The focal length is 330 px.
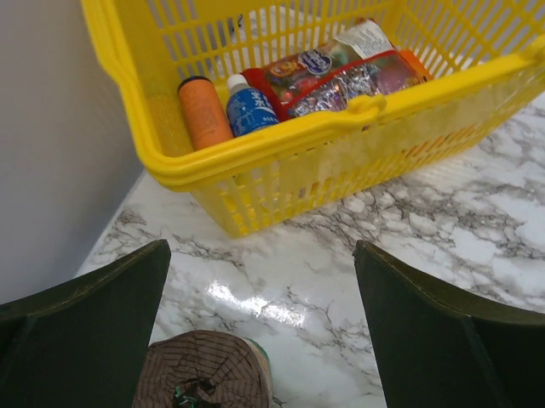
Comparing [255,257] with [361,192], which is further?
[361,192]

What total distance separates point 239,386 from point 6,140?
307 mm

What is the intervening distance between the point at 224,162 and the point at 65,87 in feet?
0.859

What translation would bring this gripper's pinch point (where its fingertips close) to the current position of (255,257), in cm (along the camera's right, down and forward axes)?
(-1.9, 4.4, 27.4)

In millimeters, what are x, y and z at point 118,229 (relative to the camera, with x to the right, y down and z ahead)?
(-206, 28, 439)

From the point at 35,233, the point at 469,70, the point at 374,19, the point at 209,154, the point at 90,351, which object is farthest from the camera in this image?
the point at 374,19

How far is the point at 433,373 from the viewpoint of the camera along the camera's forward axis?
0.260ft

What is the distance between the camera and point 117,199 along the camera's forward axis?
47.3 cm

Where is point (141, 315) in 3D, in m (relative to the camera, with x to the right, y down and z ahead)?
(-0.048, 0.039, 0.121)

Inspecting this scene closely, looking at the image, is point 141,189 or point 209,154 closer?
point 209,154

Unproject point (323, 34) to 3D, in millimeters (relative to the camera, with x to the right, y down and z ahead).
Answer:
(76, -274, 522)

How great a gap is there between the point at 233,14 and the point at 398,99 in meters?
0.318

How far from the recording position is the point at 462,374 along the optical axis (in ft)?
0.220

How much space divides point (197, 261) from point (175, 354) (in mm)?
159

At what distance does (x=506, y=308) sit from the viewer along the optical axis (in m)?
0.076

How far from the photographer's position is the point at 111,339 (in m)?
0.099

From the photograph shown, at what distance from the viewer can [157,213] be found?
17.64 inches

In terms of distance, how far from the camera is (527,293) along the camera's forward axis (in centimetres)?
40.5

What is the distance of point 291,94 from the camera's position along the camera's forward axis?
0.461 meters

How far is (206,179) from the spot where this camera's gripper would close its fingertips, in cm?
8.4

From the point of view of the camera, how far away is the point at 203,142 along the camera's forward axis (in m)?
0.428

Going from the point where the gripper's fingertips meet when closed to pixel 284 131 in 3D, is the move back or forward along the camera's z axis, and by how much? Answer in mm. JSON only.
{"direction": "forward", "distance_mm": 58}

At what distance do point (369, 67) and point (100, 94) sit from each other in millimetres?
343

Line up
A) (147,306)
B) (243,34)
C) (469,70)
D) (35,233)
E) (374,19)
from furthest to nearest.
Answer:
(374,19), (243,34), (35,233), (469,70), (147,306)

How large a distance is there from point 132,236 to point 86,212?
68mm

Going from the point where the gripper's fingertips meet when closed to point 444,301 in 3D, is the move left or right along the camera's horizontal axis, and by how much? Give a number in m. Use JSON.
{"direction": "right", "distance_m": 0.048}

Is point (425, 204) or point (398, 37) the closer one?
point (425, 204)
